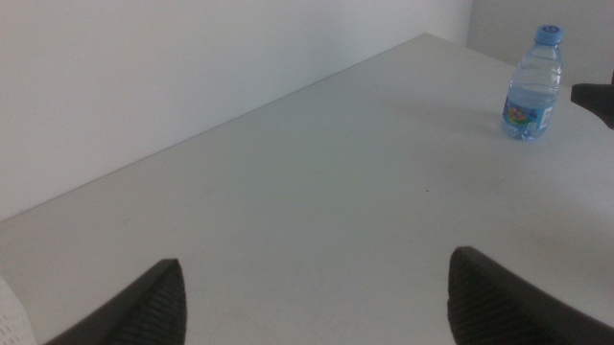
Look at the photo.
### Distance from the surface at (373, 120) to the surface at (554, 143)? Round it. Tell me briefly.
Best guess: 27 centimetres.

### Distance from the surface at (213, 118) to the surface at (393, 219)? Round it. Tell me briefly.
Best guess: 37 centimetres.

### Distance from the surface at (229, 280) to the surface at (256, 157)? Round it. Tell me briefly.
Best guess: 23 centimetres.

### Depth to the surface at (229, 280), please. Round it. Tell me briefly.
Depth: 51 centimetres.

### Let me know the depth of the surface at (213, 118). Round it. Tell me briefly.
It's roughly 75 centimetres from the lens.

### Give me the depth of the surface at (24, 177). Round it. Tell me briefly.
Estimated at 61 centimetres.

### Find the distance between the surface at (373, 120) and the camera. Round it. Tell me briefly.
That's 74 centimetres.

